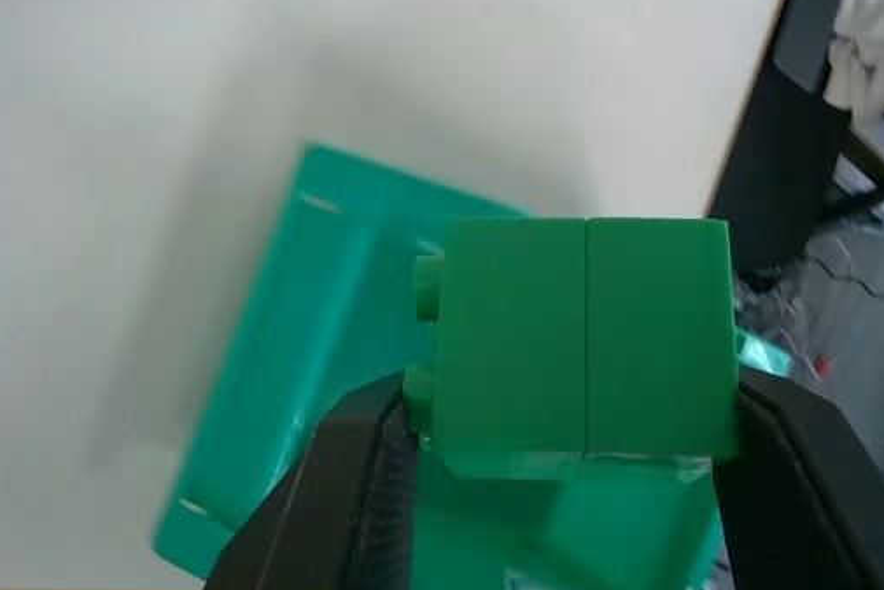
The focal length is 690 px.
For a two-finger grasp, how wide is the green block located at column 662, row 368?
1.9 cm or so.

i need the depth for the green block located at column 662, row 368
Looks like 8.9 cm.

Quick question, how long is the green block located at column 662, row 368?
3.3 cm or so.

